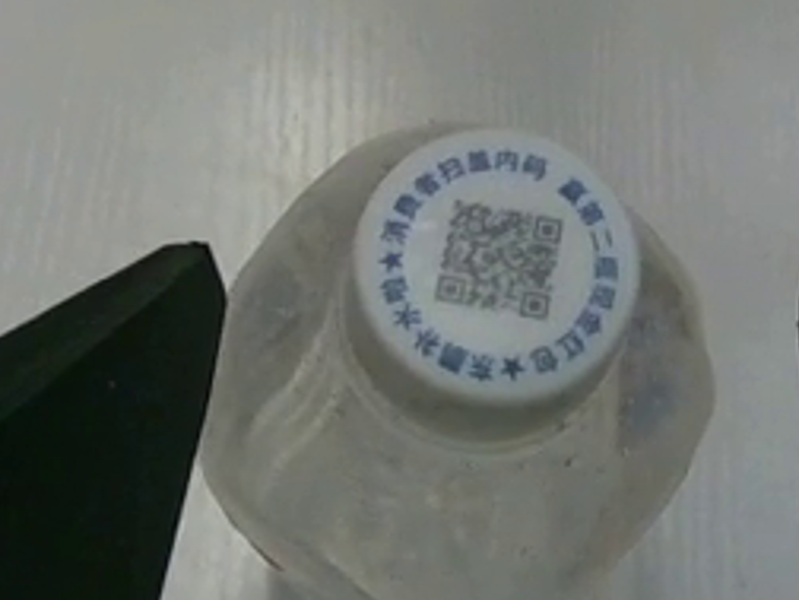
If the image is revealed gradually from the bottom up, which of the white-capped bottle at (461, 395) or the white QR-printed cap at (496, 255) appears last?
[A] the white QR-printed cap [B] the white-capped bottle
A

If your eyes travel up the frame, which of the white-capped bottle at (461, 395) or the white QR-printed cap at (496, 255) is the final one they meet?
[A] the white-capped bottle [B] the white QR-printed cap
B

